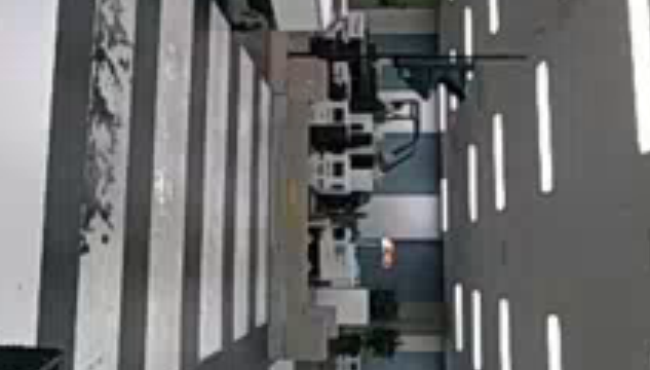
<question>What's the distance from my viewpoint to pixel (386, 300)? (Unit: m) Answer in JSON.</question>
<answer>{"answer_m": 14.649}</answer>
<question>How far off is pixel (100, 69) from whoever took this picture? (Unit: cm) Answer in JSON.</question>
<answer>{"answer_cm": 251.0}</answer>
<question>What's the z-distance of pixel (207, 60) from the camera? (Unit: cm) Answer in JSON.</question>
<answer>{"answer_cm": 411.9}</answer>
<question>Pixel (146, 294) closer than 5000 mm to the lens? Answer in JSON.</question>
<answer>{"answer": true}</answer>
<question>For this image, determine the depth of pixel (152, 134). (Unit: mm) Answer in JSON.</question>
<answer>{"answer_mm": 3115}</answer>
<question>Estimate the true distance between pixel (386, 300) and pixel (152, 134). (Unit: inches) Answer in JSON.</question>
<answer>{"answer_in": 474.0}</answer>
